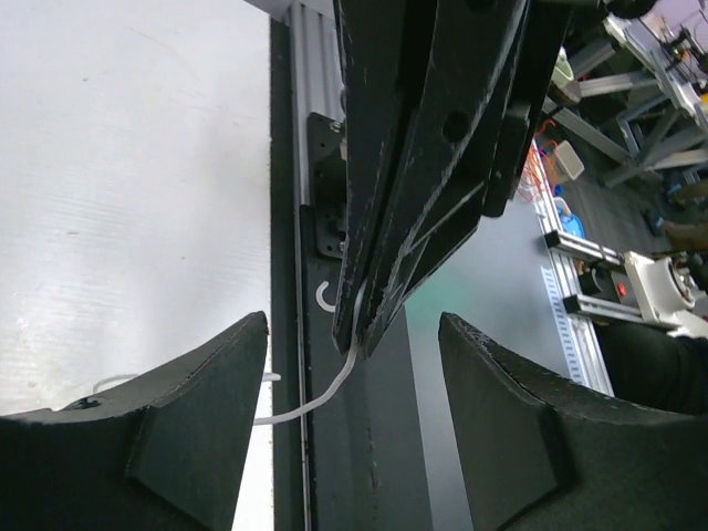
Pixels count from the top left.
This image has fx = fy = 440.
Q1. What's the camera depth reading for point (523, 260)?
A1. Estimated at 72.4 cm.

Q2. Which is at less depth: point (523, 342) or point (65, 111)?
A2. Point (65, 111) is closer.

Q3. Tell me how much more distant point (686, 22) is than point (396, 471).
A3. Just about 243.8 cm.

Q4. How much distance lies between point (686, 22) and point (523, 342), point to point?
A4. It comes to 343.5 cm.

